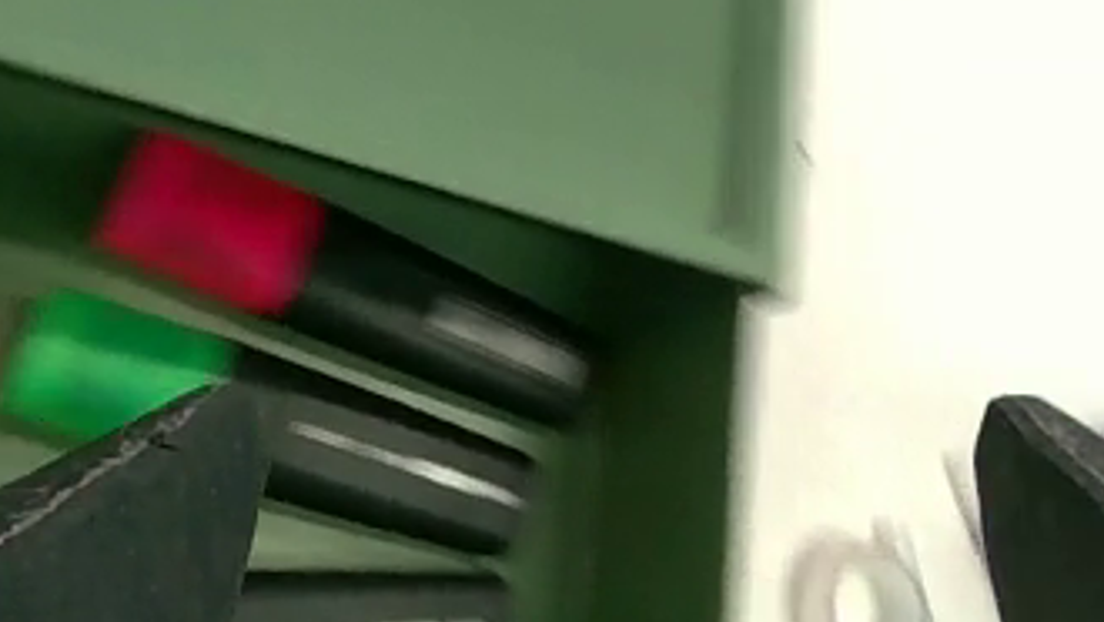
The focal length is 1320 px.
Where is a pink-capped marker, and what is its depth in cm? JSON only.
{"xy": [212, 222], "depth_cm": 25.4}
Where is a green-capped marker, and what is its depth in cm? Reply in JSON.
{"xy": [112, 372], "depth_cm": 24.1}
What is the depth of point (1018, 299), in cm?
61.3
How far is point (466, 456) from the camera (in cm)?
27.8
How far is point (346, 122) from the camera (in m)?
0.219
